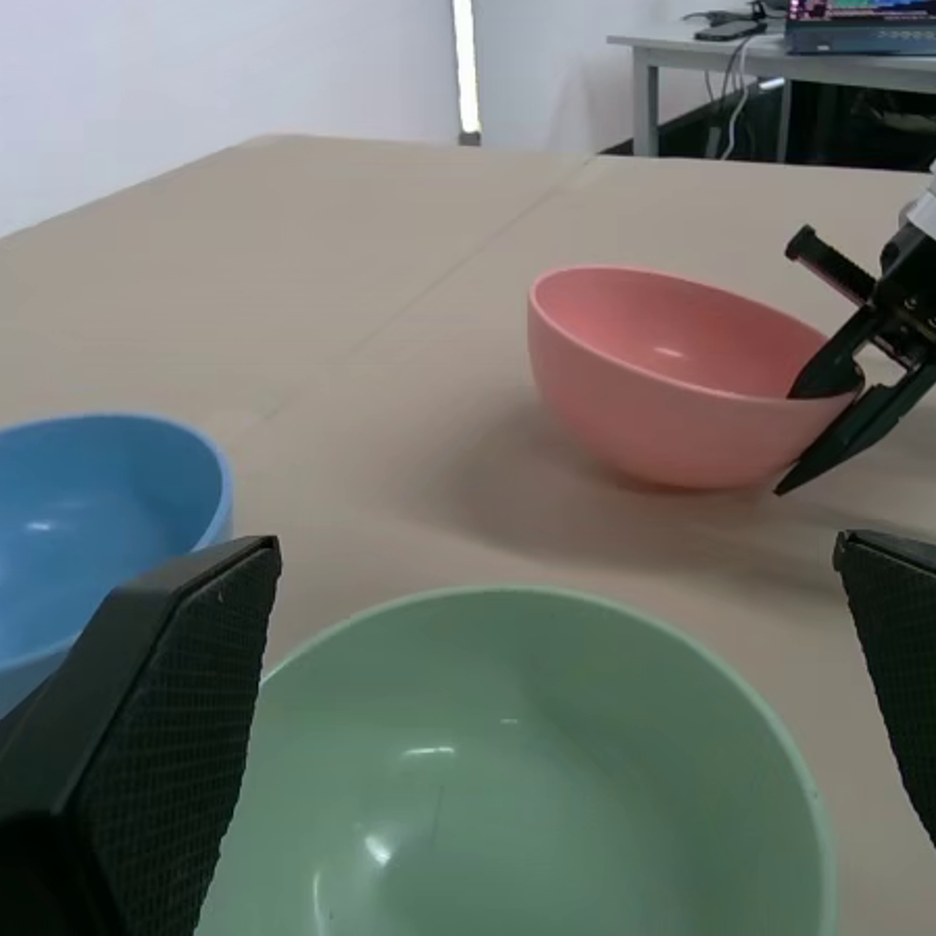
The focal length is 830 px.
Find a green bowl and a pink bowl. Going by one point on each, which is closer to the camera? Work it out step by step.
Green bowl: pixel (509, 786), depth ≈ 22.1 cm
Pink bowl: pixel (643, 328), depth ≈ 38.3 cm
Depths: 22.1 < 38.3
Answer: green bowl
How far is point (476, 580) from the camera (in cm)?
29.4
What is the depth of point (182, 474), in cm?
31.5
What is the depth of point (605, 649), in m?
0.217
